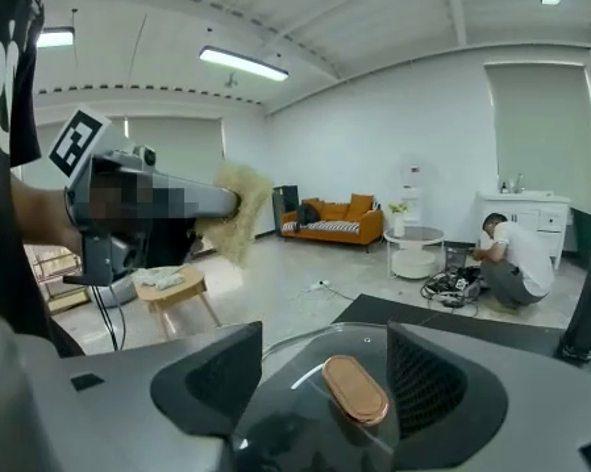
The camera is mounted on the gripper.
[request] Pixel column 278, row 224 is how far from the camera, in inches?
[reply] 164.0 inches
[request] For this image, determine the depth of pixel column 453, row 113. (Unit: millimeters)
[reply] 1844 millimeters
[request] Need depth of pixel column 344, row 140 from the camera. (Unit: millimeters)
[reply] 3053 millimeters
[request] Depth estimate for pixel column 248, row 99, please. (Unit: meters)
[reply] 3.598 meters
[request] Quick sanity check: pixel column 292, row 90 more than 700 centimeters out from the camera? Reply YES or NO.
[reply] NO
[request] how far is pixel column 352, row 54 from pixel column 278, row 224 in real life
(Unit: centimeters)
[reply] 328.5 centimeters
